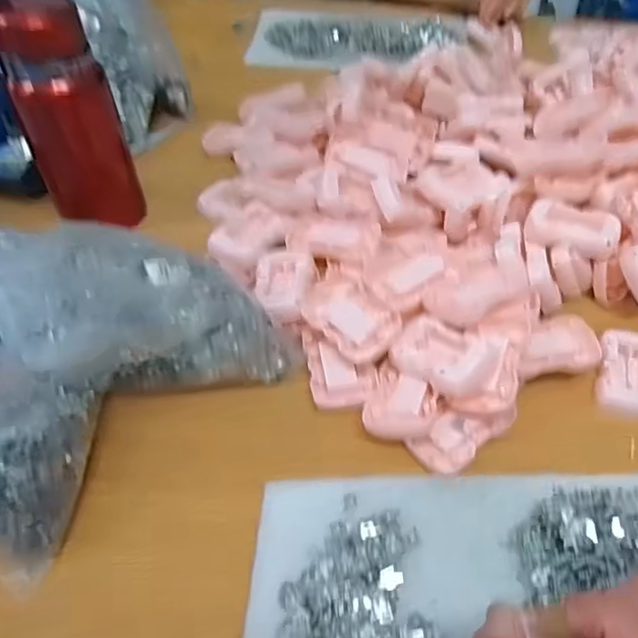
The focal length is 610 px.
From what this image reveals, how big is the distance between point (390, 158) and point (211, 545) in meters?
0.457

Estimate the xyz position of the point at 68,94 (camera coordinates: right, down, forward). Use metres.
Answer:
(-0.220, -0.200, 0.609)

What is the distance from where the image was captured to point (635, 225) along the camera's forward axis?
55.4cm

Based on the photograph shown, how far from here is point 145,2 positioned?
83.6 cm

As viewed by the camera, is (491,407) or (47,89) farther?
(47,89)

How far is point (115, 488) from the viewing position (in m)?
0.474

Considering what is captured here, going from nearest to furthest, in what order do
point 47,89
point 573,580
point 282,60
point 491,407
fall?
point 573,580 < point 491,407 < point 47,89 < point 282,60

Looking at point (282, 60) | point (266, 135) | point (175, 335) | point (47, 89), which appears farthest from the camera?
point (282, 60)

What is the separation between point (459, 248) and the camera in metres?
0.623

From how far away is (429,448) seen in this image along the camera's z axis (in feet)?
1.480

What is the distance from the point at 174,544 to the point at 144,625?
5.9 cm

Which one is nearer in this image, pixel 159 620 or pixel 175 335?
pixel 159 620

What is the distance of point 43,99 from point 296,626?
0.503m

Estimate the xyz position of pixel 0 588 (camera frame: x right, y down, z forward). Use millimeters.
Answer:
(-198, 172, 410)

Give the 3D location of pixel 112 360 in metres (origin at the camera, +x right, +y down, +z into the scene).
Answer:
(-0.157, 0.034, 0.507)

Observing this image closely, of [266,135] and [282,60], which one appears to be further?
[282,60]

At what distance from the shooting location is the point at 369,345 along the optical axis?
50.0cm

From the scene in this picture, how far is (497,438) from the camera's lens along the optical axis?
456 millimetres

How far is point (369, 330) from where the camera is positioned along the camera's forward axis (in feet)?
1.642

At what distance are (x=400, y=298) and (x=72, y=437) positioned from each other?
27.1cm

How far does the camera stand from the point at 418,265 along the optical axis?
1.818 feet

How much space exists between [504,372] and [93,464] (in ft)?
1.042

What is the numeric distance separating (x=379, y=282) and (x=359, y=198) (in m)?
0.135
